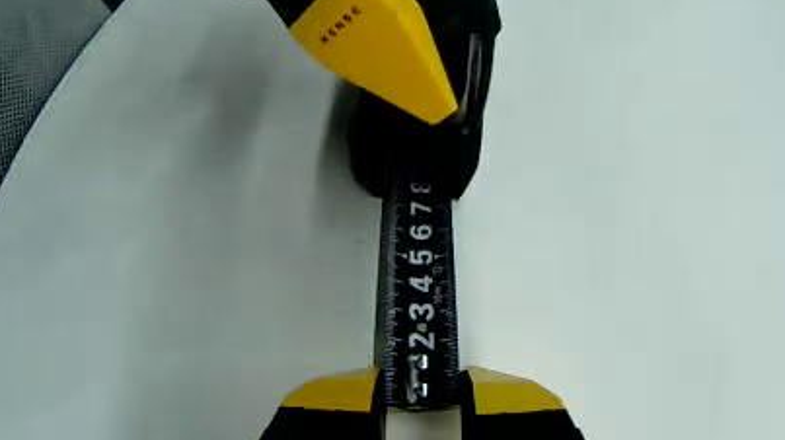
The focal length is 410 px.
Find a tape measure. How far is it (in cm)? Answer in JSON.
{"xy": [417, 302], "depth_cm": 12.2}
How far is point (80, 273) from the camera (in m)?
0.14
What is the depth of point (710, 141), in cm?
19.4
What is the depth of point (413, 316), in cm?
12.0
